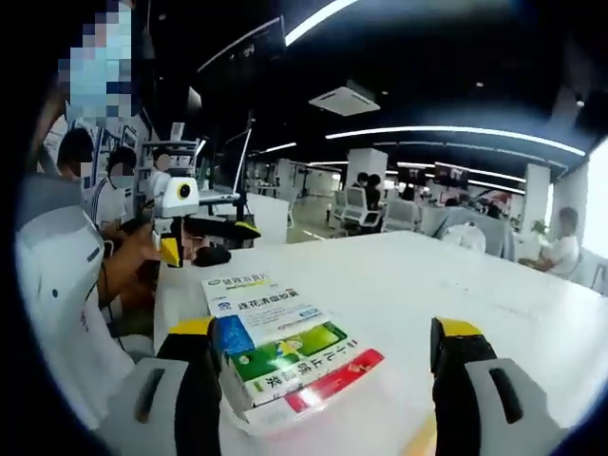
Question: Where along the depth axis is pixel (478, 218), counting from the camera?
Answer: Around 101.3 cm.

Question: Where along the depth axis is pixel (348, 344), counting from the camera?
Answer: Around 17.4 cm.

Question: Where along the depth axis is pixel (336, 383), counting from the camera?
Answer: Around 13.3 cm.

